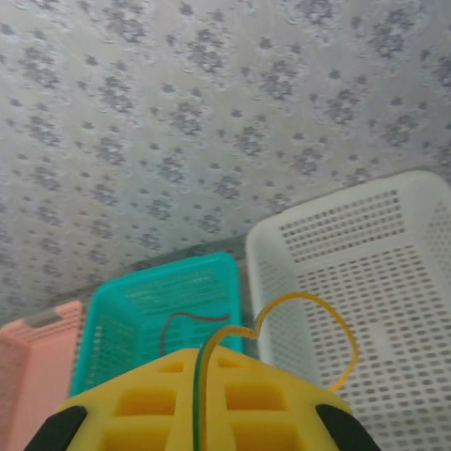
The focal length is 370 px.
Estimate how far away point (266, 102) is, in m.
0.43
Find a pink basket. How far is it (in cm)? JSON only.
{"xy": [26, 378], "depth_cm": 72.1}
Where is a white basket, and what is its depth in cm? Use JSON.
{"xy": [389, 249], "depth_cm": 53.6}
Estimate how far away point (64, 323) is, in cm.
70.7
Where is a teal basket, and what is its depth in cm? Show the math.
Pixel: (131, 309)
Opposite edges: (131, 273), (159, 343)
Size in the image = √((159 − 131)² + (343 − 273)²) = 75 px
Real size ≈ 13.4 cm
Distance from the camera = focal length × real size / size in the image = 370 × 13.4 / 75 = 66.1 cm
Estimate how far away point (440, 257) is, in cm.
47.5
